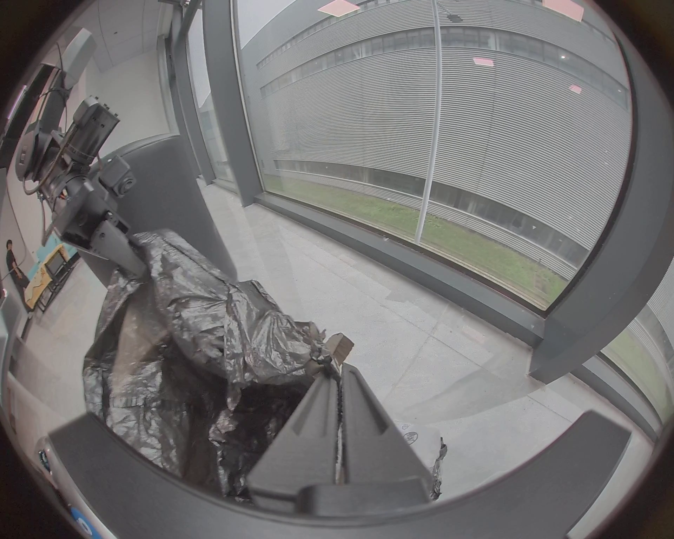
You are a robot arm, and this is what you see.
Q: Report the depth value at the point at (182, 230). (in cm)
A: 28.3 cm
